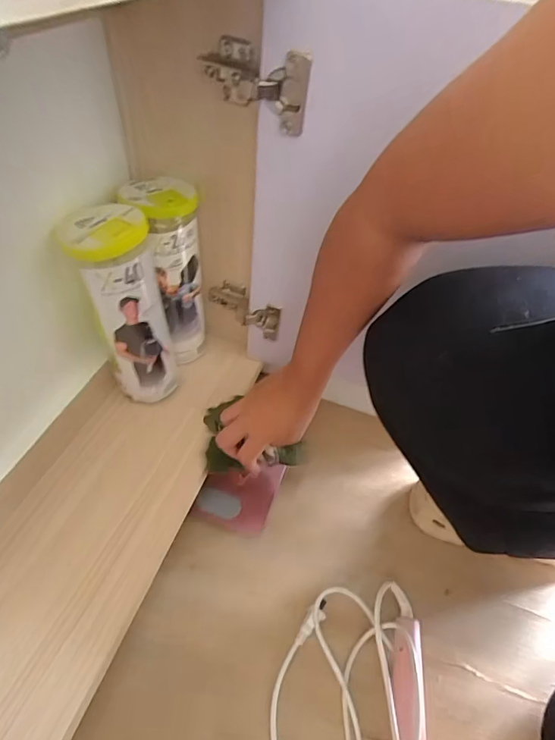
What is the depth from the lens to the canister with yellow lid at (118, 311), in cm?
48.3
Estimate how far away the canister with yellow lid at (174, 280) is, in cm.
53.0
